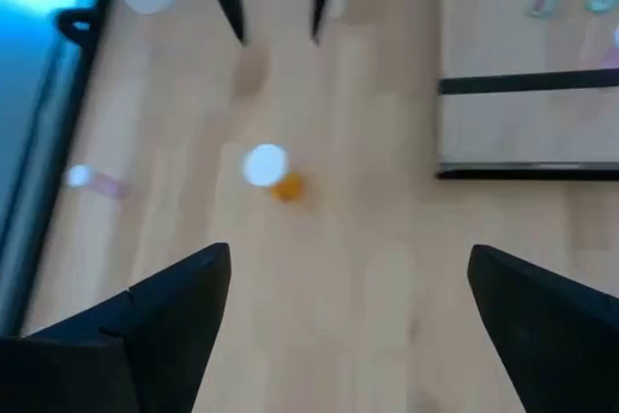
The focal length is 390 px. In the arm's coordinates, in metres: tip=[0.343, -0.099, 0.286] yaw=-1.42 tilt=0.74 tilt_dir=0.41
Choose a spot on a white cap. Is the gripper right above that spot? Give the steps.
White cap: at (265, 161)
Going straight down, the gripper lands at: (393, 324)
Error right in the picture ~ -0.111 m
Error up in the picture ~ 0.154 m
Picture right, in the arm's axes = (cos(yaw), sin(yaw)) = (cos(-1.42), sin(-1.42)) = (0.150, -0.989)
Picture up, in the arm's axes = (-sin(yaw), cos(yaw)) = (0.989, 0.150)
Move = error right * picture right + error up * picture up = -0.111 * (0.150, -0.989) + 0.154 * (0.989, 0.150) = (0.136, 0.133) m
Goal = tip + move = (0.343, -0.099) + (0.136, 0.133) = (0.479, 0.034) m
Length of the move = sqrt(0.136**2 + 0.133**2) = 0.190 m
Lined up (within 0.02 m)? 0.190 >= 0.02, so no
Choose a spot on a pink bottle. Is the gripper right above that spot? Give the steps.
Pink bottle: at (84, 178)
Going straight down, the gripper lands at: (393, 324)
Error right in the picture ~ -0.342 m
Error up in the picture ~ 0.165 m
Picture right, in the arm's axes = (cos(yaw), sin(yaw)) = (cos(-1.42), sin(-1.42)) = (0.150, -0.989)
Picture up, in the arm's axes = (-sin(yaw), cos(yaw)) = (0.989, 0.150)
Move = error right * picture right + error up * picture up = -0.342 * (0.150, -0.989) + 0.165 * (0.989, 0.150) = (0.112, 0.363) m
Goal = tip + move = (0.343, -0.099) + (0.112, 0.363) = (0.455, 0.264) m
Length of the move = sqrt(0.112**2 + 0.363**2) = 0.380 m
Lined up (within 0.02 m)? 0.380 >= 0.02, so no
